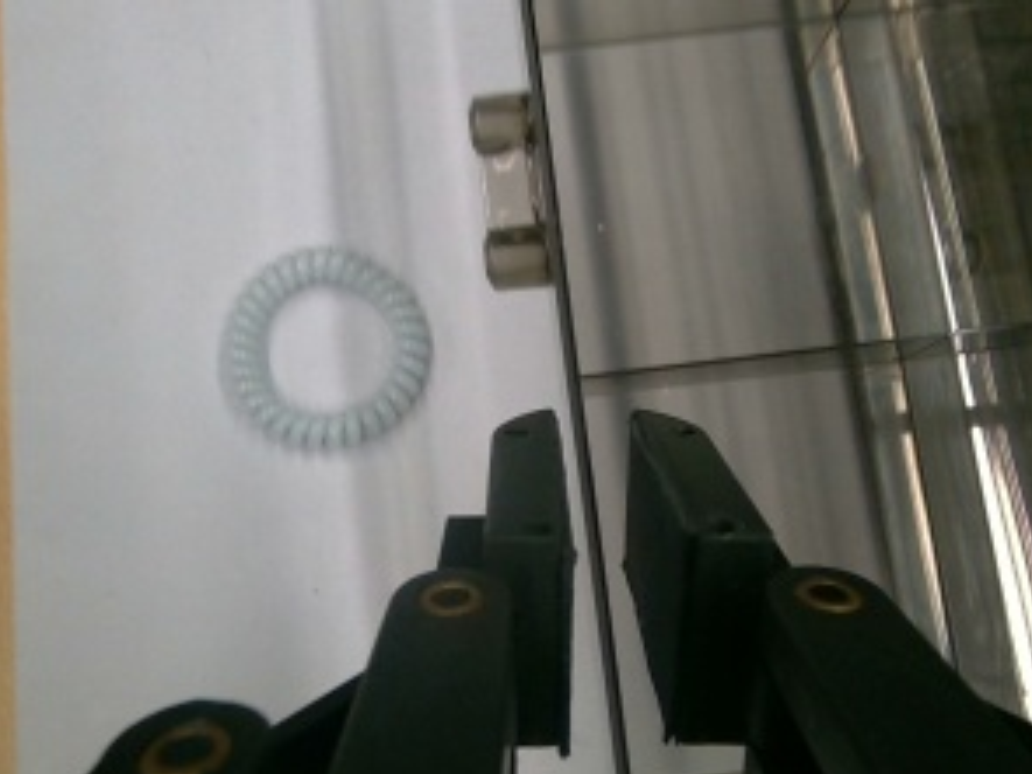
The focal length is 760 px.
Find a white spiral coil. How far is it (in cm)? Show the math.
Pixel: (320, 267)
Opposite edges: (222, 348), (432, 348)
Size in pixels = 432 - 222 = 210 px
Physical size ≈ 5.5 cm
Distance = focal length · physical size / size in pixels = 760 · 5.5 / 210 = 19.9 cm
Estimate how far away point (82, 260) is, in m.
0.200
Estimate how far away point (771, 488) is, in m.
0.209
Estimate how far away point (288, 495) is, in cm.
19.7
